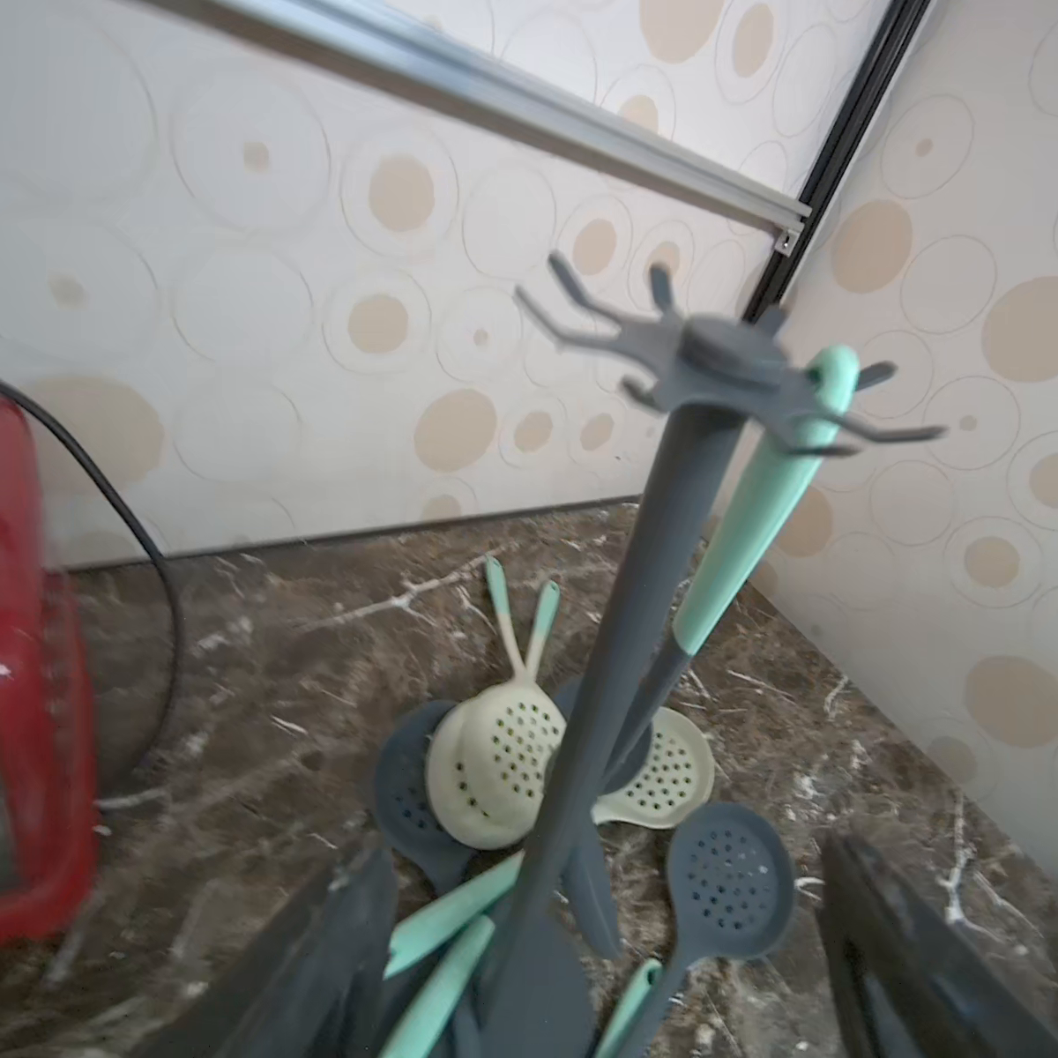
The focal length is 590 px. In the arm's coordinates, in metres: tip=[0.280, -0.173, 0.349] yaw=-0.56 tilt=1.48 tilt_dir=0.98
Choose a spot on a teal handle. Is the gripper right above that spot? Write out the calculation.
Teal handle: at (425, 1019)
Spot straight below the gripper: below the image
Gap right in the image ≈ 0.014 m
Gap up in the image ≈ 0.088 m
Image right, in the arm's axes = (cos(yaw), sin(yaw)) = (cos(-0.56), sin(-0.56)) = (0.847, -0.531)
Image up, in the arm's axes = (-sin(yaw), cos(yaw)) = (0.531, 0.847)
Move = gap right × image right + gap up × image up = 0.014 × (0.847, -0.531) + 0.088 × (0.531, 0.847) = (0.059, 0.067) m
New position = tip + move = (0.280, -0.173) + (0.059, 0.067) = (0.339, -0.106) m
Length of the move = √(0.059² + 0.067²) = 0.089 m
Lined up (within 0.02 m)? 0.089 ≥ 0.02, so no
